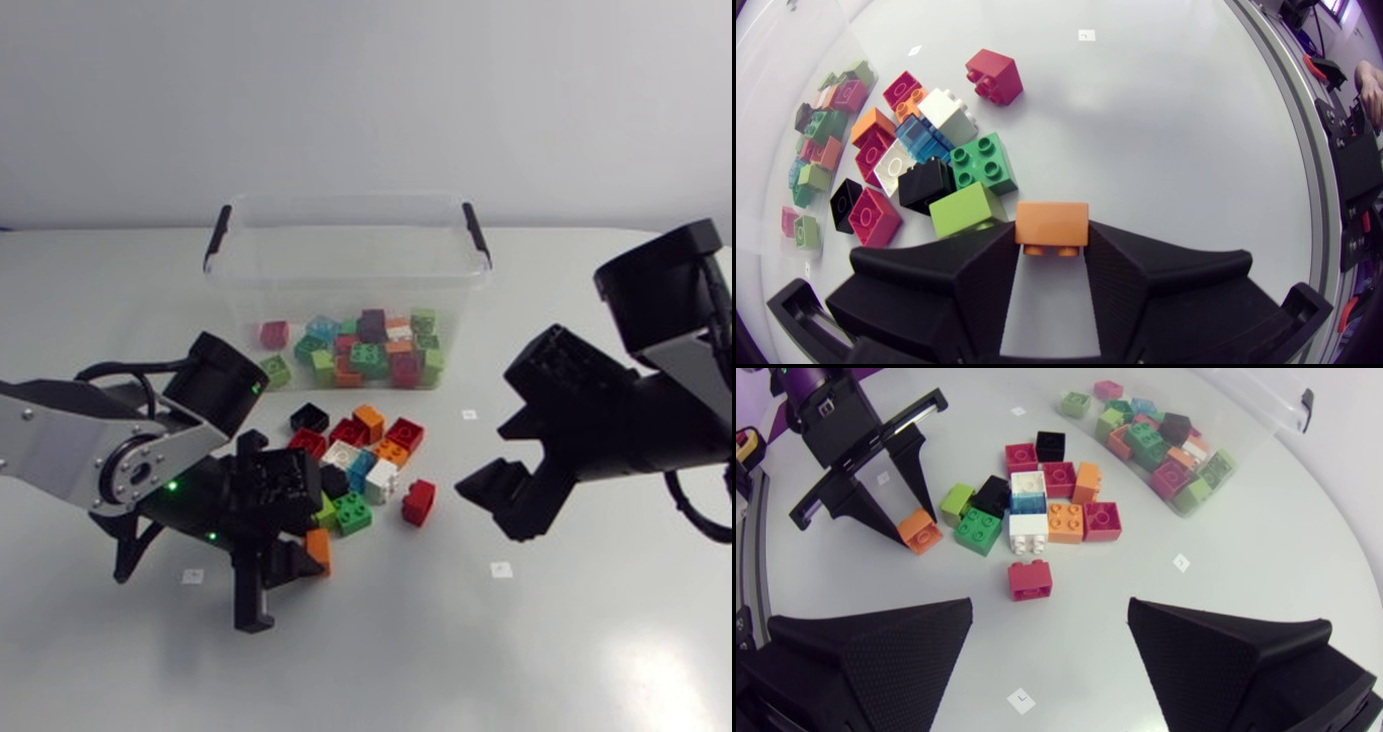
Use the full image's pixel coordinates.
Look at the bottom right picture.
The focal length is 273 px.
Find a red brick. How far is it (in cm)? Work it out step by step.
Location: (1029, 580)
Opposite edges: (1009, 582), (1051, 578)
Apparent size = √((1051 - 1009)² + (582 - 578)²) = 42 px
Actual size ≈ 3.2 cm
Depth = focal length · actual size / apparent size = 273 · 3.2 / 42 = 20.8 cm
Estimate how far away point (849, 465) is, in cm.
16.2
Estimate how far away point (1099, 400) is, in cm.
26.9
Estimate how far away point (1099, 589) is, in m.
0.233
